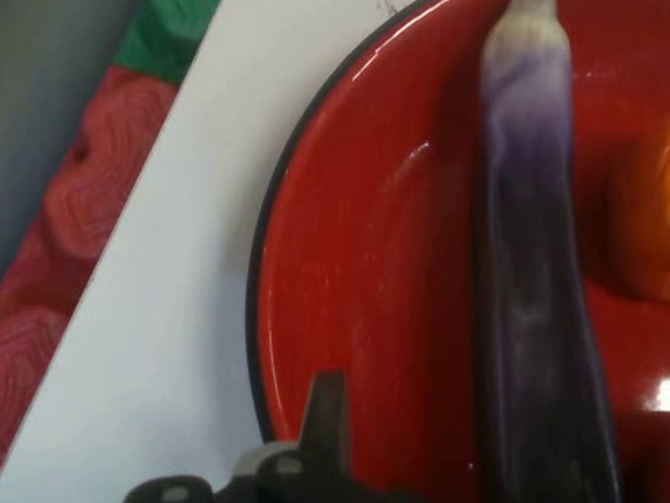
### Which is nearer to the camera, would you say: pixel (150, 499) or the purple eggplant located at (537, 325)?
pixel (150, 499)

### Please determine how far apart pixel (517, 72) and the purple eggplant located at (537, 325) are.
8.0 cm

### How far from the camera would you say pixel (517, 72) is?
26.9 cm

